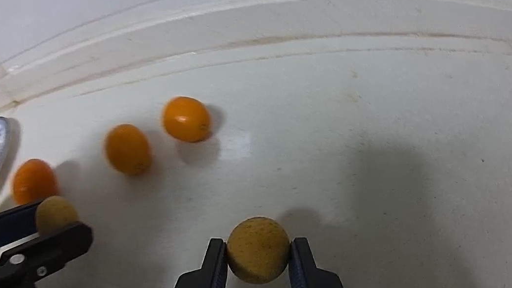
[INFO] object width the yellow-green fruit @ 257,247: 0.9 in
